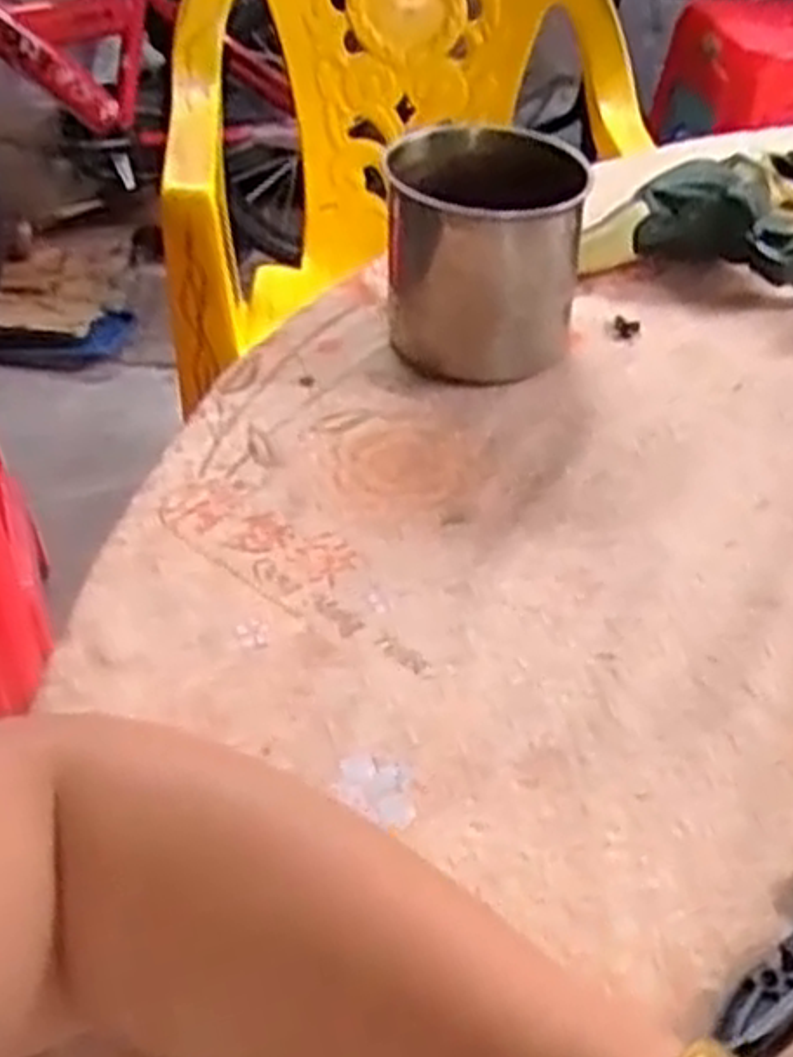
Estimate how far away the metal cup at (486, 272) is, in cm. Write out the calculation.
Endpoints: (486, 125), (486, 386)
True size ≈ 12.8 cm
Size in pixels = 386 − 125 = 261 px
Focal length ≈ 1200 px
Depth = focal length × true size / size in pixels = 1200 × 12.8 / 261 = 58.9 cm
